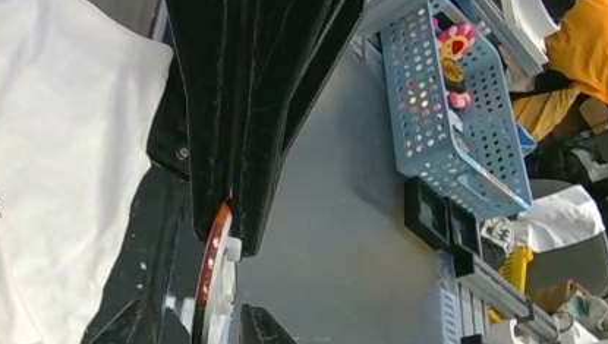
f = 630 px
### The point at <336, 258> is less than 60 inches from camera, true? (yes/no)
Yes

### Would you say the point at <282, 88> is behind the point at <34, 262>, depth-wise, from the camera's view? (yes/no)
No

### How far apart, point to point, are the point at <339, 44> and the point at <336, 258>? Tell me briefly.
The distance from the point at <339, 44> to the point at <336, 258> is 19.7 inches.

